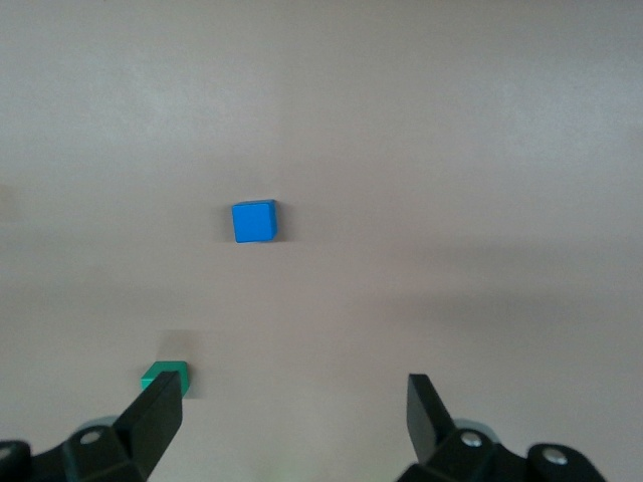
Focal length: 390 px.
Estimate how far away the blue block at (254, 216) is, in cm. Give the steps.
Physical span ≈ 5.3 cm
Edges: (253, 200), (256, 241)
Apparent span = √((256 - 253)² + (241 - 200)²) = 41 px
Distance = focal length × physical span / apparent span = 390 × 5.3 / 41 = 50.4 cm
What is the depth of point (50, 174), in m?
0.541
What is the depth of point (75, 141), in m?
0.531
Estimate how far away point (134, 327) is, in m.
0.589
